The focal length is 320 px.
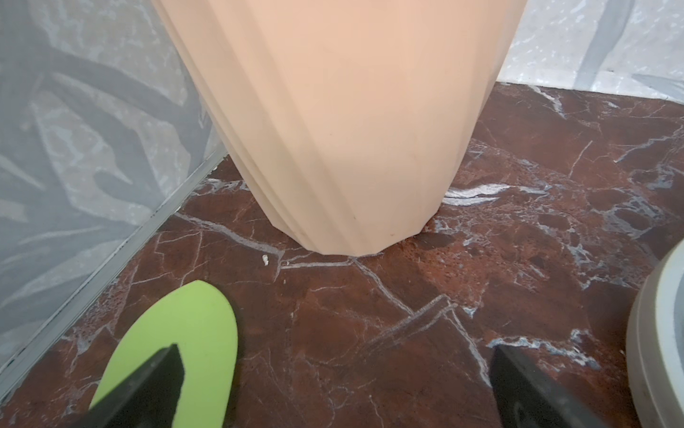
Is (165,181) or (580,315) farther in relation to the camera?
(165,181)

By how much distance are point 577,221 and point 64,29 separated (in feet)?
1.322

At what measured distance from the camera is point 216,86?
13.1cm

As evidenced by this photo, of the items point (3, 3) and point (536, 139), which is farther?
point (536, 139)

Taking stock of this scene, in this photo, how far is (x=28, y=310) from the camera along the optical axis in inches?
10.01

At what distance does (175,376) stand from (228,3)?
4.14 inches

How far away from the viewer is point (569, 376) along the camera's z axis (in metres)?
0.174

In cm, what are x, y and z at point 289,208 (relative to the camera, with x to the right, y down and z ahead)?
(-3.2, -0.4, 19.0)

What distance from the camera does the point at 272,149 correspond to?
0.146 m

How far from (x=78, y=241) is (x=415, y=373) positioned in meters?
0.291

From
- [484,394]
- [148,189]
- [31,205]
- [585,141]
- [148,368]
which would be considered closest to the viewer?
[148,368]

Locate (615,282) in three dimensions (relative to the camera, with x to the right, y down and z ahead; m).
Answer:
(0.168, 0.038, 0.204)

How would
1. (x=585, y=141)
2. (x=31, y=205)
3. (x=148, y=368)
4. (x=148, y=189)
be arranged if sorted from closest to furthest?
(x=148, y=368) < (x=31, y=205) < (x=585, y=141) < (x=148, y=189)

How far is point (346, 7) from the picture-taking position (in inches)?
3.67

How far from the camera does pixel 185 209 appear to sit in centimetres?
27.0

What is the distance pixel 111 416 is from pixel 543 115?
0.379 m

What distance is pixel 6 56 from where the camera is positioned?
0.202 m

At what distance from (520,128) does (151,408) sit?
1.109ft

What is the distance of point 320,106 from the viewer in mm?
122

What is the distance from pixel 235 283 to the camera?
0.223m

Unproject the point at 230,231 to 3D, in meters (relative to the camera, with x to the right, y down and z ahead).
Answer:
(-0.088, 0.011, 0.252)

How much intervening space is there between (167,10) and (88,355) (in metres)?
0.194

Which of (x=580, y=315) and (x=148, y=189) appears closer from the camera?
(x=580, y=315)
